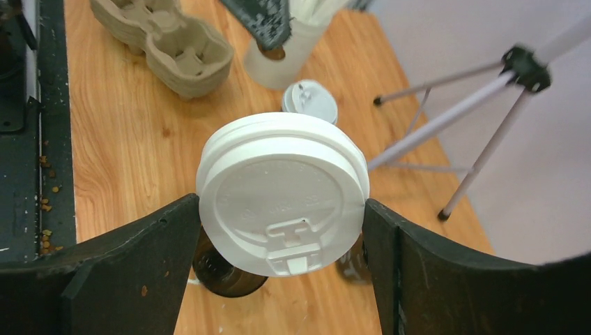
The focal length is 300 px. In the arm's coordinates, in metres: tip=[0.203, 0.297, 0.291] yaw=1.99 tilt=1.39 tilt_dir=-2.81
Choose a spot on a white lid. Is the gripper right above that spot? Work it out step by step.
White lid: at (284, 191)
Where the gripper would land: (280, 202)
Offset right in the image ≈ -0.006 m
Offset up in the image ≈ -0.004 m
Image right, in the arm's axes = (cos(yaw), sin(yaw)) = (cos(1.99), sin(1.99)) = (-0.407, 0.913)
Image up, in the arm's axes = (-sin(yaw), cos(yaw)) = (-0.913, -0.407)
Move = offset right * image right + offset up * image up = -0.006 * (-0.407, 0.913) + (-0.004) * (-0.913, -0.407) = (0.006, -0.004) m
Goal = tip + move = (0.203, 0.297) + (0.006, -0.004) = (0.209, 0.293) m
Distance to move = sqrt(0.006^2 + (-0.004)^2) = 0.007 m
Lined up (within 0.02 m)? 0.007 < 0.02, so yes
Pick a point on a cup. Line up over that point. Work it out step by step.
Cup: at (274, 66)
Where the gripper would land: (280, 202)
Offset right in the image ≈ 0.067 m
Offset up in the image ≈ 0.335 m
Image right, in the arm's axes = (cos(yaw), sin(yaw)) = (cos(1.99), sin(1.99)) = (-0.407, 0.913)
Image up, in the arm's axes = (-sin(yaw), cos(yaw)) = (-0.913, -0.407)
Move = offset right * image right + offset up * image up = 0.067 * (-0.407, 0.913) + 0.335 * (-0.913, -0.407) = (-0.333, -0.075) m
Goal = tip + move = (0.203, 0.297) + (-0.333, -0.075) = (-0.130, 0.222) m
Distance to move = sqrt((-0.333)^2 + (-0.075)^2) = 0.341 m
Lined up before moving (within 0.02 m)? 0.341 >= 0.02, so no
